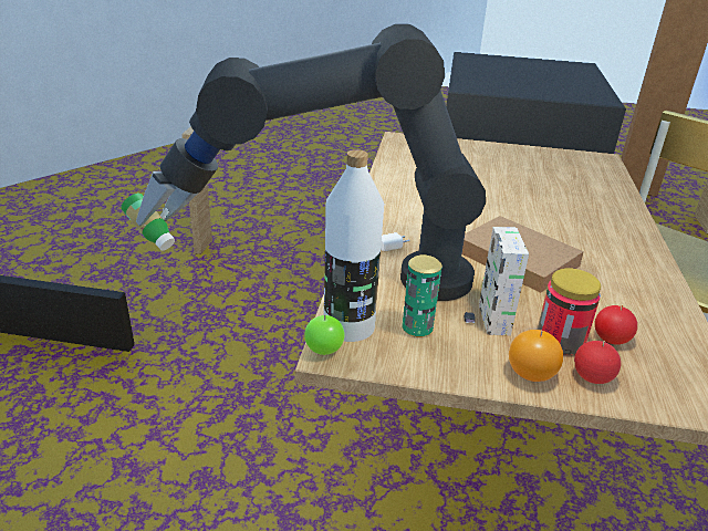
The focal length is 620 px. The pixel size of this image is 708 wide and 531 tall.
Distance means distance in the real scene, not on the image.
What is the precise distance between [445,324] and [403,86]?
406mm

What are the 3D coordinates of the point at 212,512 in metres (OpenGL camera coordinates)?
(-0.377, -0.661, -1.665)

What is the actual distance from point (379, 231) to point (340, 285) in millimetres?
107

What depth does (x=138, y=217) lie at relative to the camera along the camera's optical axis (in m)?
1.051

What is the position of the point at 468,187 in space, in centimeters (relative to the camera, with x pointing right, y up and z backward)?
(18.9, 12.9, -103.0)

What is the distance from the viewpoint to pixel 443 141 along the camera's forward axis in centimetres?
100.4

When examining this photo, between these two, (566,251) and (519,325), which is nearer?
(519,325)

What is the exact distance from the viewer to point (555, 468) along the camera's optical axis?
1.843m

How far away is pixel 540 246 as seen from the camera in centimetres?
125.7

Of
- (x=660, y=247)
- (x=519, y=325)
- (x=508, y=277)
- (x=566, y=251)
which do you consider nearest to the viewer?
(x=508, y=277)

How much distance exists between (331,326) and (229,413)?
3.721ft

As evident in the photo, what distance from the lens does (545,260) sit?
1.209 m

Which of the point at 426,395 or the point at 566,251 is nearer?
the point at 426,395

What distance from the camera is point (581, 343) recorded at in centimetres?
100.8

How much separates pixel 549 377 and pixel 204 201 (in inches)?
82.26

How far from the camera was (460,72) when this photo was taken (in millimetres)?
2115

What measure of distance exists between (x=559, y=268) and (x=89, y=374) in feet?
5.303

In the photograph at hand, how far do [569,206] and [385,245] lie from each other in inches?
20.69

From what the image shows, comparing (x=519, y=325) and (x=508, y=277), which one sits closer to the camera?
(x=508, y=277)

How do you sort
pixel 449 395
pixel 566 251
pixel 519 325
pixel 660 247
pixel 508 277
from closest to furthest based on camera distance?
pixel 449 395 < pixel 508 277 < pixel 519 325 < pixel 566 251 < pixel 660 247

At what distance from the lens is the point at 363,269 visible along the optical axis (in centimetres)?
95.6

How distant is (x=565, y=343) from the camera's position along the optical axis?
1.003 meters

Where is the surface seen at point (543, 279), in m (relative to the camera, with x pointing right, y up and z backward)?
(0.353, -0.026, -1.159)
